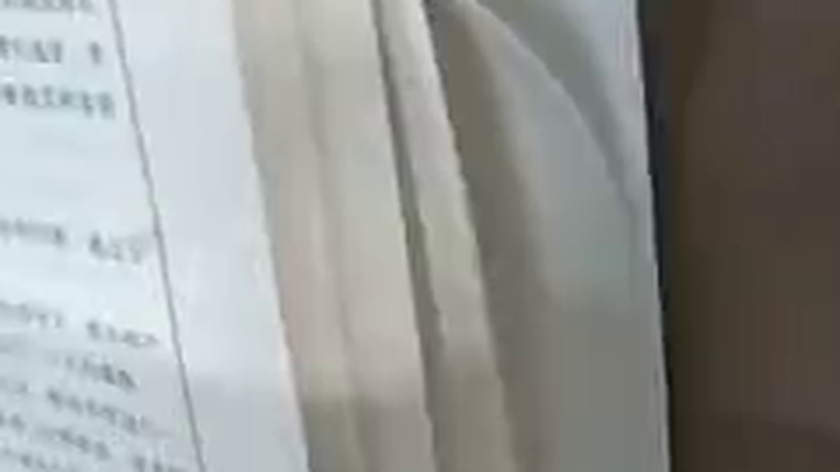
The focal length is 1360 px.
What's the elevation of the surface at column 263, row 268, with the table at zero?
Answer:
Around 25 mm
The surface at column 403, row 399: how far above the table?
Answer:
Around 18 mm
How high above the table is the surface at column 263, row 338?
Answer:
Around 26 mm
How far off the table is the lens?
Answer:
Around 153 mm
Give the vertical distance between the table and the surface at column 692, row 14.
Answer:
Around 0 mm
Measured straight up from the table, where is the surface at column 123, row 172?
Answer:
Around 28 mm
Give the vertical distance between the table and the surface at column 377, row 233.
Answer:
Around 17 mm
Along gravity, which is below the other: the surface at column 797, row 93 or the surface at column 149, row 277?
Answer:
The surface at column 797, row 93
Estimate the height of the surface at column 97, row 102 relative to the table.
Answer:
Around 29 mm
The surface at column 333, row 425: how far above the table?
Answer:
Around 24 mm
